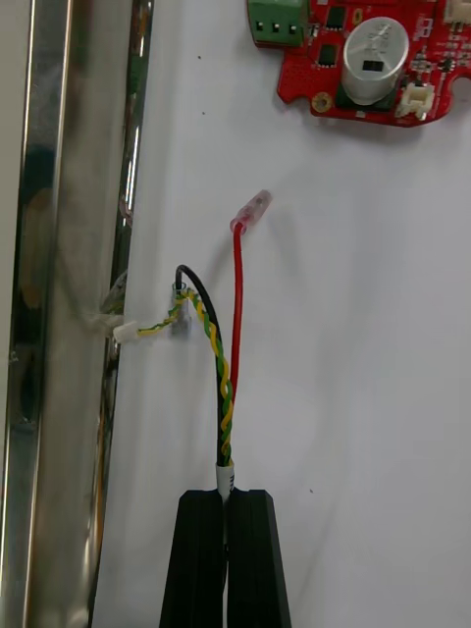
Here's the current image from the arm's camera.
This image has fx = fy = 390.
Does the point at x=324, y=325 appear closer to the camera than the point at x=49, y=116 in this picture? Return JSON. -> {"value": false}
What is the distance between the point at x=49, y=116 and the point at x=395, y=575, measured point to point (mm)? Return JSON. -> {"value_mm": 192}
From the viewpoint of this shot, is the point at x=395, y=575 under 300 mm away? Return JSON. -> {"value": true}
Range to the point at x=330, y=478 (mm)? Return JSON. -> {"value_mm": 140}
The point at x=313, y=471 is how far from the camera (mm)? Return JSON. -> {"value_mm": 141}
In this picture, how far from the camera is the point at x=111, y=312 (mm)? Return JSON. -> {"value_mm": 134}
